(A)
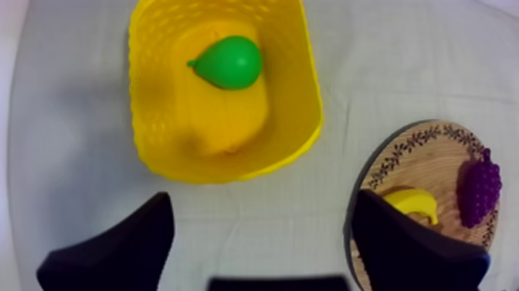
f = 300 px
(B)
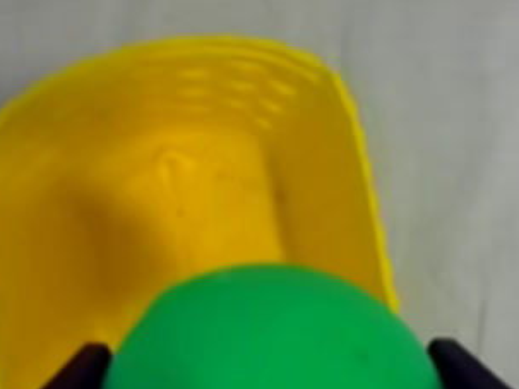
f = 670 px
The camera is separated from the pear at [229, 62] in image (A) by 338 millimetres.
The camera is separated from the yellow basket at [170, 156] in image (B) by 397 millimetres.
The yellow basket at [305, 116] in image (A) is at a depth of 319 millimetres.
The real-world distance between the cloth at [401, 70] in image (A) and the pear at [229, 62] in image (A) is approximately 285 millimetres.
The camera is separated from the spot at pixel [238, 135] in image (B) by 397 millimetres.
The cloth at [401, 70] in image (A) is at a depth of 435 millimetres.
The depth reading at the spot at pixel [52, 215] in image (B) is 365 millimetres.
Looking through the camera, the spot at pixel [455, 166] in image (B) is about 425 millimetres away.
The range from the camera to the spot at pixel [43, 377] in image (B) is 318 millimetres.
